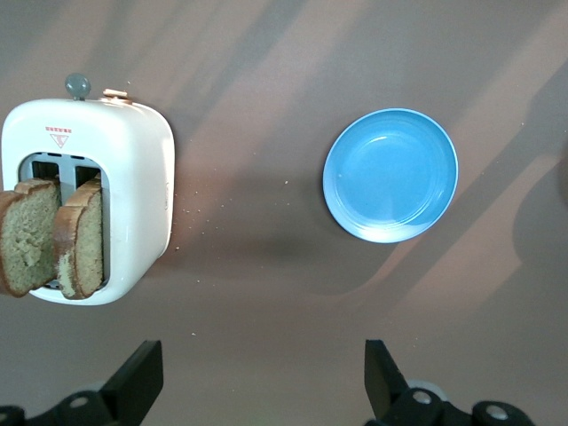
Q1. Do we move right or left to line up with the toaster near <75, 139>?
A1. Left, as far as I can tell.

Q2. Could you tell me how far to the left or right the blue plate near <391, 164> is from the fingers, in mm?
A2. My estimate is 167 millimeters right.

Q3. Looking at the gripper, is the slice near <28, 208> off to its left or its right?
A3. I'm going with left.

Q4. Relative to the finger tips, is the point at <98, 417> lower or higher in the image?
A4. In the image, the point at <98, 417> appears lower than the finger tips.

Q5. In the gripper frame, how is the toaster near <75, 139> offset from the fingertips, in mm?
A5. It's 195 millimeters left, 122 millimeters up and 178 millimeters forward.

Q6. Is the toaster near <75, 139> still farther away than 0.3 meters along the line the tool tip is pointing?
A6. no

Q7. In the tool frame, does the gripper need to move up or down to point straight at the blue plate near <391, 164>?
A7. Move the gripper up.

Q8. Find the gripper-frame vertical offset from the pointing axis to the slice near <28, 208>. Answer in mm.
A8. The up/down offset of the slice near <28, 208> from the tool axis, in the end effector's frame, is 57 millimeters up.

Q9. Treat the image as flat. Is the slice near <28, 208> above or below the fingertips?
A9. The slice near <28, 208> appears above the fingertips in the image.

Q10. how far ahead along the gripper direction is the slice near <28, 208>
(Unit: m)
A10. Close to 0.16 meters.

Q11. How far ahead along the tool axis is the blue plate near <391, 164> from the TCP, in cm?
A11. 36 centimeters along the approach axis.

